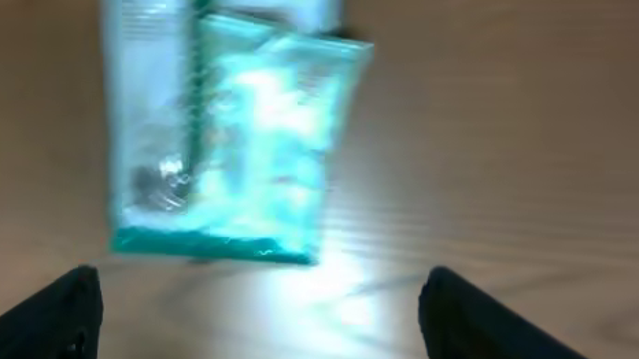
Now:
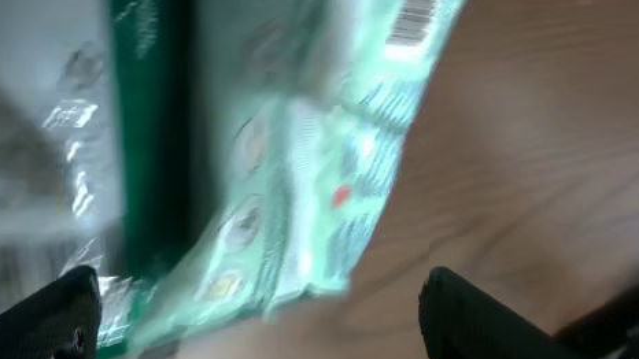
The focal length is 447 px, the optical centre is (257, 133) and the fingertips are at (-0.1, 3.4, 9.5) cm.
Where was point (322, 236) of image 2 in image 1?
[273, 200]
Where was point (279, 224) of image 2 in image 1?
[243, 181]
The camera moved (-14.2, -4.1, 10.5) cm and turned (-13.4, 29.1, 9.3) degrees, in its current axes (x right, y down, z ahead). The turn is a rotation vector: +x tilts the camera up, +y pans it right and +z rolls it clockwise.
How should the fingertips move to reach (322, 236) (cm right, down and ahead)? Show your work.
Same point in image 1: (273, 200)
Lens distortion: small
Corrected for the turn = (273, 200) rotated by (13.4, -29.1, -9.3) degrees = (33, 111)
Parallax in x = 33 - 322 = -289 px
Pixels from centre = 33 - 257 = -224 px
Depth = (focal length · move right - pixels from centre · move ahead) / parallax = (447 · (-14.2) - (-224) · 10.5) / (-289) = (-6347.4 - (-2352)) / (-289) = -3995.4 / (-289) = 13.8 cm
Right of the camera = (x - centre x) · depth / focal length = (322 - 257) · 13.8 / 447 = 2.0 cm
Down from the camera = (y - centre y) · depth / focal length = (236 - 133) · 13.8 / 447 = 3.2 cm
Offset = (right, down, depth) - fingertips = (2.0, 3.2, 13.8) - (-0.1, 3.4, 9.5) = (2.1, -0.2, 4.3) cm
Between the fingers? no
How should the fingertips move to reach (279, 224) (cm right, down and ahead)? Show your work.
Same point in image 1: (243, 181)
Lens distortion: small
Corrected for the turn = (243, 181) rotated by (13.4, -29.1, -9.3) degrees = (-10, 96)
Parallax in x = -10 - 279 = -289 px
Pixels from centre = -10 - 257 = -267 px
Depth = (focal length · move right - pixels from centre · move ahead) / parallax = (447 · (-14.2) - (-267) · 10.5) / (-289) = (-6347.4 - (-2803.5)) / (-289) = -3543.9 / (-289) = 12.3 cm
Right of the camera = (x - centre x) · depth / focal length = (279 - 257) · 12.3 / 447 = 0.6 cm
Down from the camera = (y - centre y) · depth / focal length = (224 - 133) · 12.3 / 447 = 2.5 cm
Offset = (right, down, depth) - fingertips = (0.6, 2.5, 12.3) - (-0.1, 3.4, 9.5) = (0.7, -0.9, 2.8) cm
Between the fingers? no
